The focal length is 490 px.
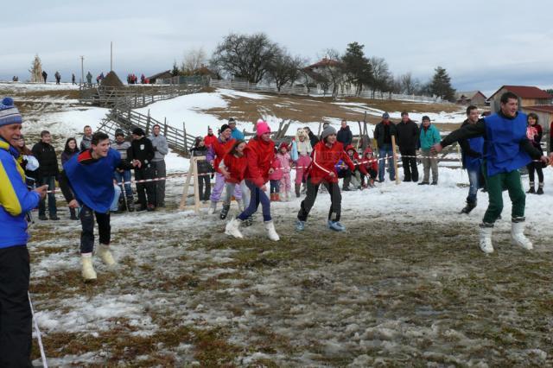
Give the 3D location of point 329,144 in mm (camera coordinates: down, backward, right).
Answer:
(-693, -8617, 936)

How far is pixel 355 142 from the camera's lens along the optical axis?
2467 centimetres

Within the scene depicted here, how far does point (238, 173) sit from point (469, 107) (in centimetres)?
479

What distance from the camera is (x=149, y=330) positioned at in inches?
179

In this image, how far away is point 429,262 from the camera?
657cm

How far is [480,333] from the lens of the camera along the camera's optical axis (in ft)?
14.0

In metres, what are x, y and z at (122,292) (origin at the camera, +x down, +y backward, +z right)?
(1.26, -5.67, -1.79)

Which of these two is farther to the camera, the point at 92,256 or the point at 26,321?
the point at 92,256

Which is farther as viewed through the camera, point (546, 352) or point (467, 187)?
point (467, 187)

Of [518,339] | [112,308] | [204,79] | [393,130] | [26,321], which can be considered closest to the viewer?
[26,321]

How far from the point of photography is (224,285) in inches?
228

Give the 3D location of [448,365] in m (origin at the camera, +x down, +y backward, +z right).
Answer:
(1.38, -3.70, 1.30)

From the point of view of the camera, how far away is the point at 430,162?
46.6ft

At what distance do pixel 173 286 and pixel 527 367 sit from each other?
12.5ft

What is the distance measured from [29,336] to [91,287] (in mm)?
2586

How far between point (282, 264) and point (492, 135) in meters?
3.47

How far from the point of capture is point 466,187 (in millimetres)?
12773

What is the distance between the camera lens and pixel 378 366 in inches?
146

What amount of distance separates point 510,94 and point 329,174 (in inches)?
123

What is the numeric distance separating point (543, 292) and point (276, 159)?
875 centimetres

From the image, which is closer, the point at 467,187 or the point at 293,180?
the point at 467,187

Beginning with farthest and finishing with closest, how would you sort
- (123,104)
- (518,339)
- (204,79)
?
(204,79) → (123,104) → (518,339)

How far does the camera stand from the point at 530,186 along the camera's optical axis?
11711mm
